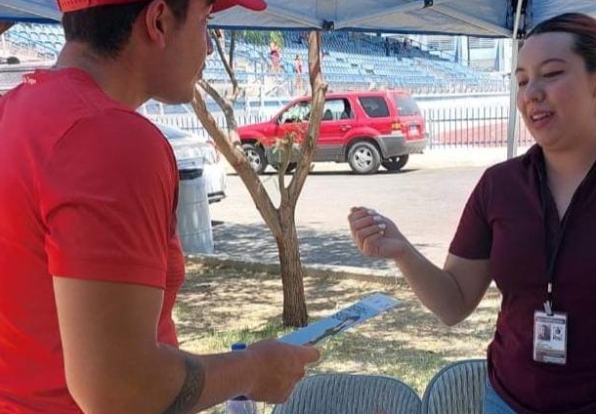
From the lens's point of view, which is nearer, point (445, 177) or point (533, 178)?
point (533, 178)

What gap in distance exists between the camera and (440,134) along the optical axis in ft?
82.0

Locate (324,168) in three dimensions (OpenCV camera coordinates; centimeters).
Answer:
(59, -84, 2072)

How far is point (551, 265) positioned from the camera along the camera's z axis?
2100 mm

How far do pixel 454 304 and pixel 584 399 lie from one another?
19.0 inches

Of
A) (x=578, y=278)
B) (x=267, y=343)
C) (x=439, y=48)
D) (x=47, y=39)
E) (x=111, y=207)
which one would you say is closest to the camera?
(x=111, y=207)

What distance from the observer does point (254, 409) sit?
8.13 feet

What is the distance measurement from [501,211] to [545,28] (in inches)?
17.8

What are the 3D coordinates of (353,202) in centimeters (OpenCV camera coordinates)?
(86, -7, 1471)

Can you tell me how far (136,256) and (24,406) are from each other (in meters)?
0.28

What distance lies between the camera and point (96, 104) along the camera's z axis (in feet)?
3.74

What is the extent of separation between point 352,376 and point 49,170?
7.27 feet

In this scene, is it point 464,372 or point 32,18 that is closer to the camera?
point 464,372

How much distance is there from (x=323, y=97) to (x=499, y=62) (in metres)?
47.3

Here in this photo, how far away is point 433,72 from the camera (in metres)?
50.3

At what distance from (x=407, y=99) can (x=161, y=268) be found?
59.1 feet

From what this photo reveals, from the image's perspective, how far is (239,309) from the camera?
25.3ft

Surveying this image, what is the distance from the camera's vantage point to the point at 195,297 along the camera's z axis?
27.4 ft

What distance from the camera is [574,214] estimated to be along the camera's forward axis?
210 centimetres

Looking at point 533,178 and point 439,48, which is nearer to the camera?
point 533,178

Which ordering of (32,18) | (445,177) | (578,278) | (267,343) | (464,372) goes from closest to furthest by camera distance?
(267,343) → (578,278) → (464,372) → (32,18) → (445,177)

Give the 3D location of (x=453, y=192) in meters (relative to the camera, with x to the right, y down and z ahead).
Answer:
(2.46, -0.23, 14.78)

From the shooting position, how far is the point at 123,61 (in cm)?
123
